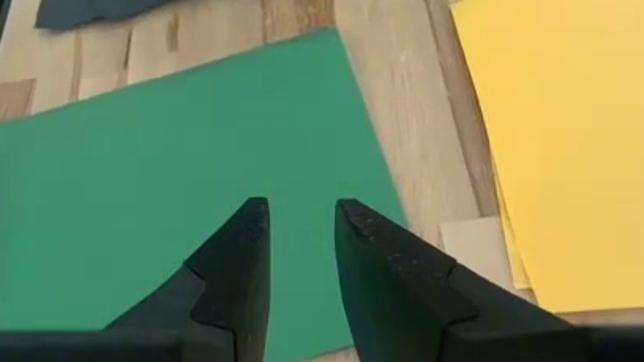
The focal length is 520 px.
the yellow sheet near (x=625, y=119) distance along gripper axis	8in
the green sheet near (x=153, y=188) along-axis distance ahead of gripper	10in
